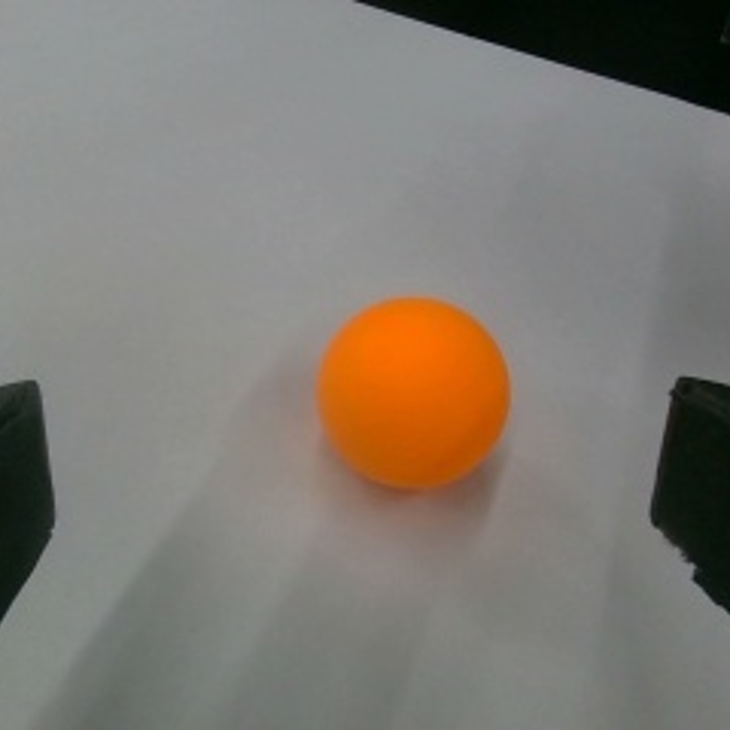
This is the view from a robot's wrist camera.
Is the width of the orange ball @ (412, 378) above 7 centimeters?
no
